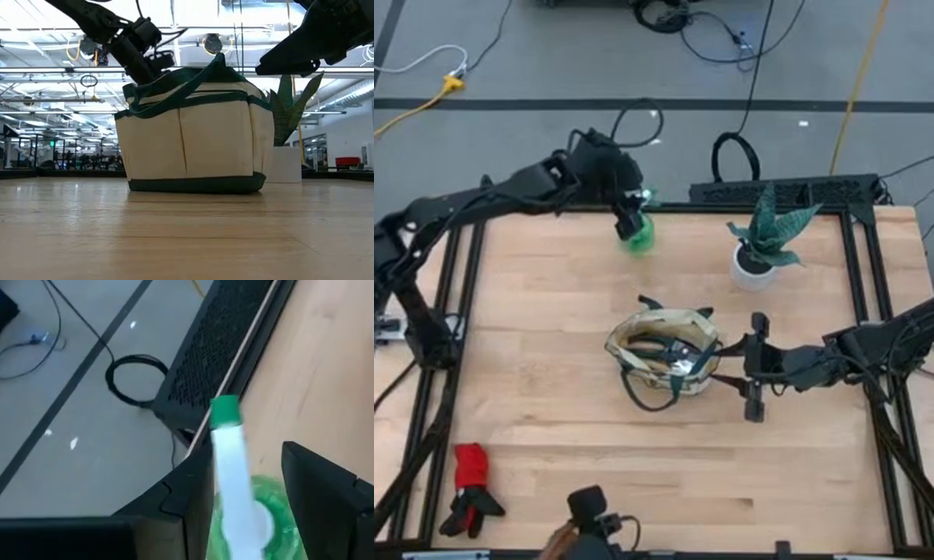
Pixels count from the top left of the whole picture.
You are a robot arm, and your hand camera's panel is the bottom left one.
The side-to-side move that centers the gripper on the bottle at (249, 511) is 0.3cm right.
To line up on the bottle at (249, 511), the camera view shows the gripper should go down.
